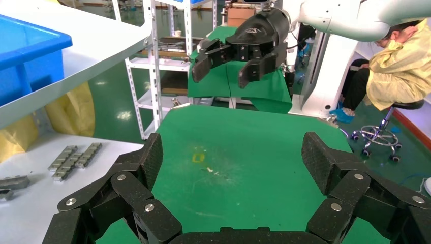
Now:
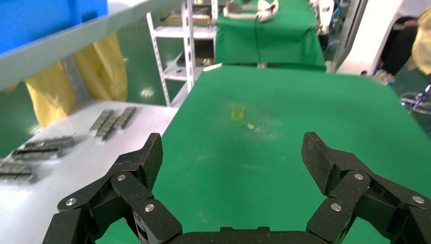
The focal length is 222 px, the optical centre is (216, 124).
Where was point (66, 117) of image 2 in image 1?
[24, 152]
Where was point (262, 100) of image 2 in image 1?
[224, 142]
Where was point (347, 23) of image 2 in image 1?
[312, 58]
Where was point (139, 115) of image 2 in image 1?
[103, 152]
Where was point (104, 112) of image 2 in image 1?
[67, 148]
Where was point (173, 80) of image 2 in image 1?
[147, 109]
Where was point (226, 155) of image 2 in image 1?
[183, 202]
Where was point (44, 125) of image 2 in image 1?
[0, 161]
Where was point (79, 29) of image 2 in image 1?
[27, 96]
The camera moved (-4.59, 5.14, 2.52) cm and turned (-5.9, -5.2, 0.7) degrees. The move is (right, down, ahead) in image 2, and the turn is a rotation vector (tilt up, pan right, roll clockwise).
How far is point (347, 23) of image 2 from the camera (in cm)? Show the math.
In image 1: (312, 58)
Lens distortion: small
Corrected for the turn = (312, 58) rotated by (5.9, 5.2, -0.7) degrees = (340, 27)
Shift in x = 340 - 347 = -7 px, too small to triangulate
Depth ≈ 162.7 cm
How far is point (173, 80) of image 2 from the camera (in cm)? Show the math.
In image 1: (147, 109)
Lens distortion: small
Corrected for the turn = (147, 109) rotated by (5.9, 5.2, -0.7) degrees = (168, 87)
Shift in y = 87 - 80 = 7 px, too small to triangulate
Depth ≈ 218.9 cm
